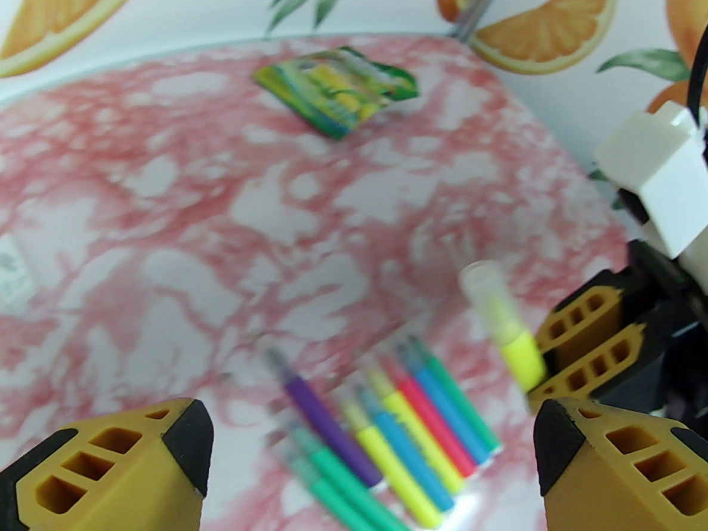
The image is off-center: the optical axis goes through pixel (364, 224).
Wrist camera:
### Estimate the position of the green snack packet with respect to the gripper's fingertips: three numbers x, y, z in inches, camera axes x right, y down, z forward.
(-1.3, -7.6, 12.7)

